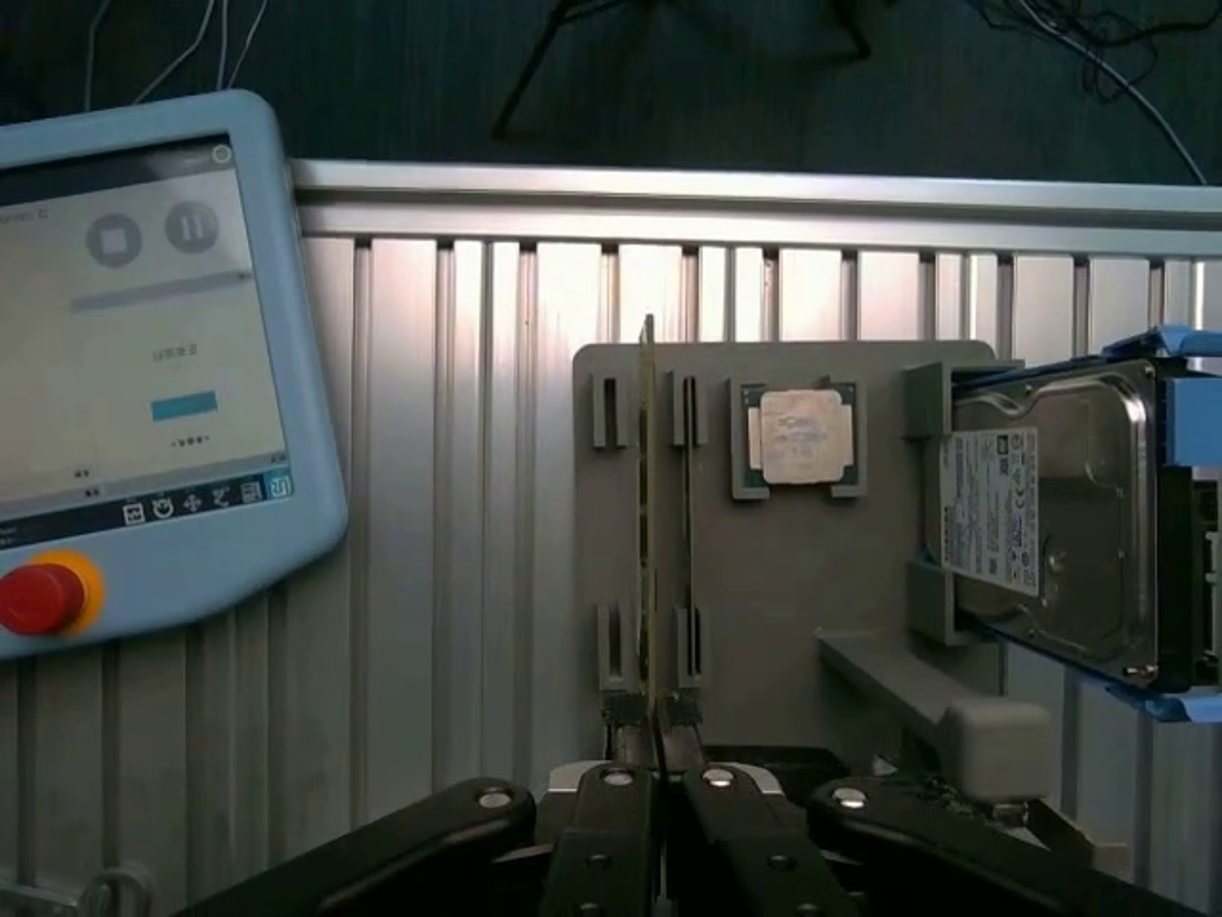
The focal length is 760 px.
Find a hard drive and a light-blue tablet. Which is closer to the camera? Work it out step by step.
Hard drive: pixel (1072, 543), depth: about 25.2 cm
Light-blue tablet: pixel (172, 482), depth: about 32.6 cm
Comparison: 25.2 < 32.6
Closer: hard drive
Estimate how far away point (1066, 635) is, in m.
0.255
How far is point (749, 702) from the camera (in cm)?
36.1
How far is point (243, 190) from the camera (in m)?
0.329
